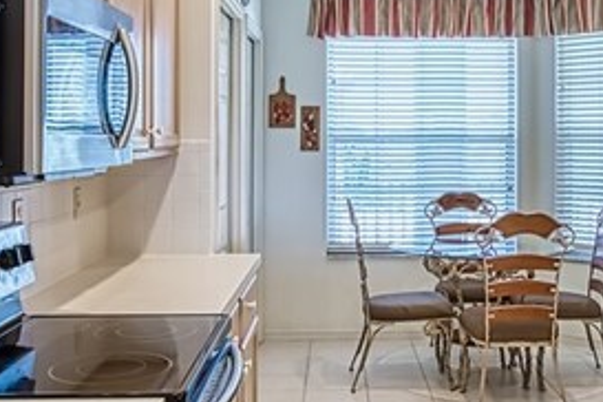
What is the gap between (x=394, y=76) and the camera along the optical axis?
6.26 m

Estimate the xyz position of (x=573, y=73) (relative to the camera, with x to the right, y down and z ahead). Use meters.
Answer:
(1.83, -0.85, 5.91)

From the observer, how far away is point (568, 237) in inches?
232

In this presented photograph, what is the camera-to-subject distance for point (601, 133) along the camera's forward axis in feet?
18.9

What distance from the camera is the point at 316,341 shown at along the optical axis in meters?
6.18

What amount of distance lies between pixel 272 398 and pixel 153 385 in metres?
3.00

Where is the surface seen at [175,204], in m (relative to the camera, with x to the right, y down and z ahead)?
(-0.51, 0.01, 3.78)

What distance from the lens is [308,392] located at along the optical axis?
491 centimetres

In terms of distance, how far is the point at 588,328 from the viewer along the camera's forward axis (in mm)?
5230

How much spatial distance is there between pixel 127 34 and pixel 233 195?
2.76m

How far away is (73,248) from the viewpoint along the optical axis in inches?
133

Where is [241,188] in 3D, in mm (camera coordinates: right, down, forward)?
(-353, -76, 5536)

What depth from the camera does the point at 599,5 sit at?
5.63m

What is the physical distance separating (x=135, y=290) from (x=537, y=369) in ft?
8.87

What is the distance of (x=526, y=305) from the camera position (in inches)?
174

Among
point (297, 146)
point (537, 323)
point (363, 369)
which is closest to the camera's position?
point (537, 323)

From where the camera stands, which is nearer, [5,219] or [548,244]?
[5,219]

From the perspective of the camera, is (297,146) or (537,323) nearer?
(537,323)

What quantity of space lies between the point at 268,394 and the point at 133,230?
1.52m

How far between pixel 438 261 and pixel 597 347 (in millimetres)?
1385

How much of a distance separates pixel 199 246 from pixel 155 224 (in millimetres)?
201

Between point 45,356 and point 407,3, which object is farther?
point 407,3

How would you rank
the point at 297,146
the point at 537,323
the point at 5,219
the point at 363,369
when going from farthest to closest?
the point at 297,146, the point at 363,369, the point at 537,323, the point at 5,219
